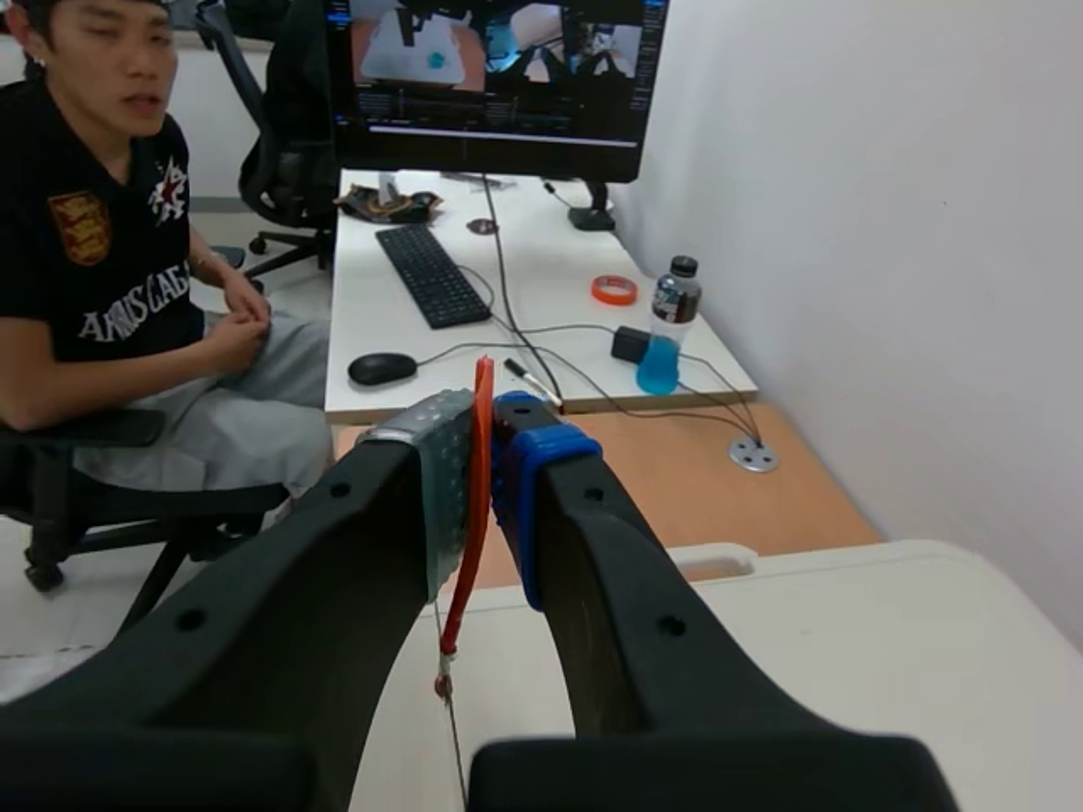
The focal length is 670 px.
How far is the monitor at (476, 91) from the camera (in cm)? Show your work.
Physical span ≈ 58.9 cm
Endpoints: (332, 91), (652, 91)
Span in the image = 652 − 332 = 320 px
Distance from the camera = focal length × physical span ÷ span in the image = 670 × 58.9 ÷ 320 = 123.3 cm
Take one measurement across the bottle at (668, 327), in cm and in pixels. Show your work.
Physical span ≈ 22.6 cm
Endpoints: (651, 393), (688, 257)
Span in the image = √((688 − 651)² + (393 − 257)²) = 141 px
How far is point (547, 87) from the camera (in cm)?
122.2
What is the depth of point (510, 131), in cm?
126.1
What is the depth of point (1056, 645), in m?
0.50
